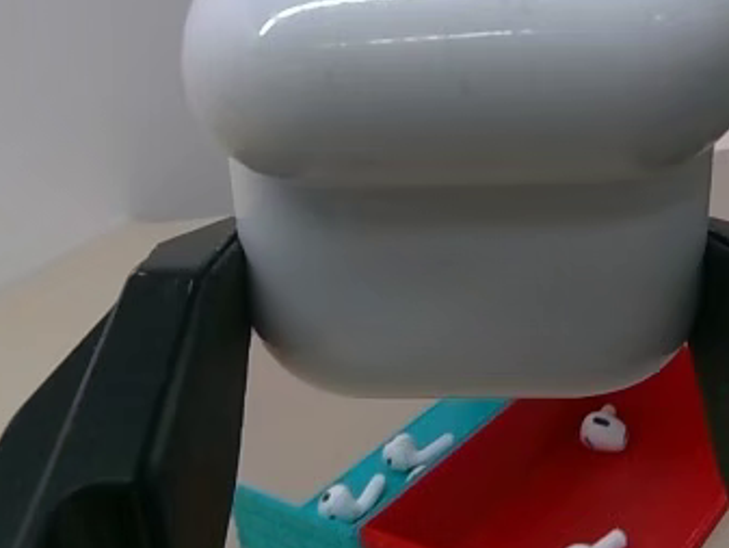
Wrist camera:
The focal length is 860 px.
the white case located at x=468, y=115 range from camera (cm): 7.3
the surface at x=684, y=141 depth estimate (cm): 7.4
sensor-to-surface at x=433, y=176 distance (cm): 7.9
viewer distance to the surface at x=634, y=44 (cm): 6.9
